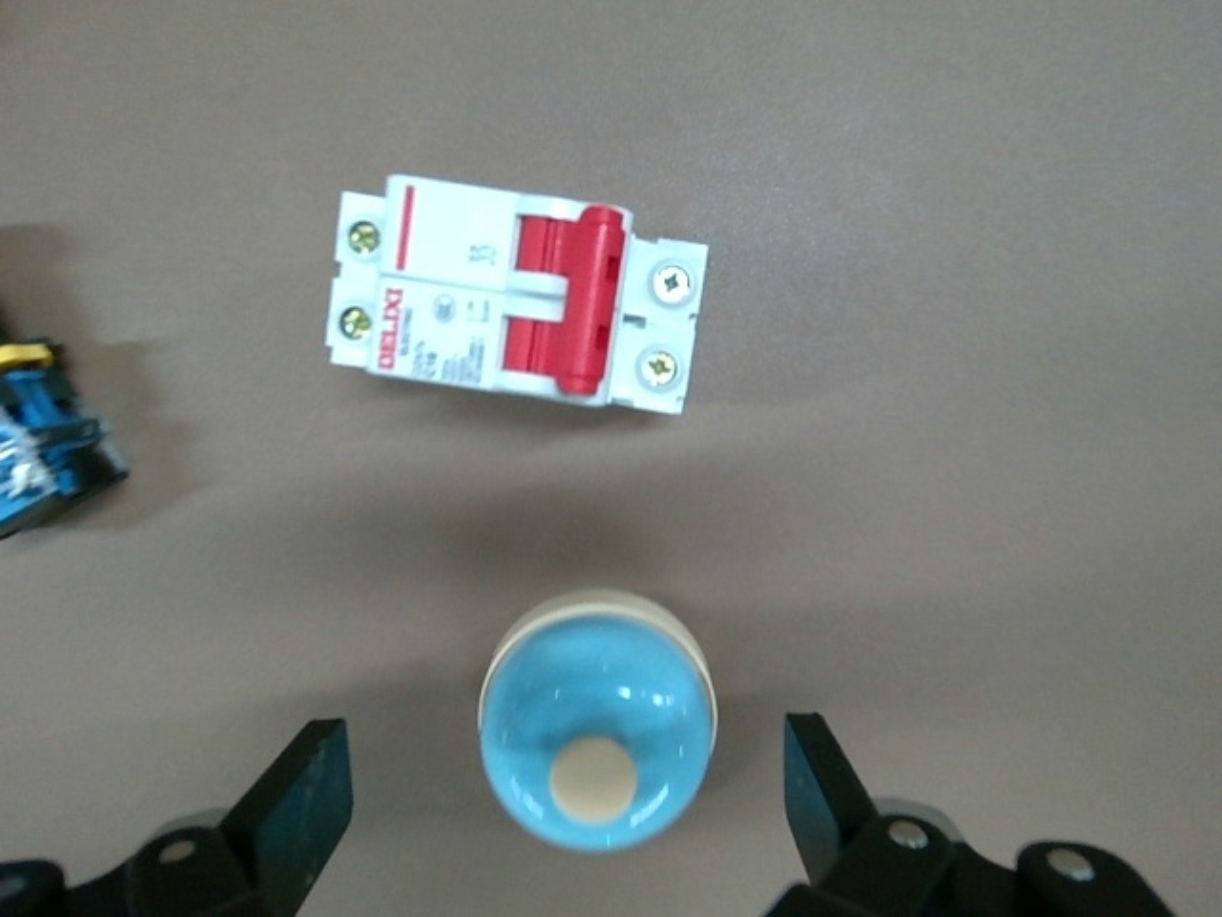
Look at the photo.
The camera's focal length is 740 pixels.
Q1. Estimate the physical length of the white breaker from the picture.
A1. My estimate is 7.5 centimeters.

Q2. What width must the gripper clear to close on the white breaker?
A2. 3.4 centimeters or so.

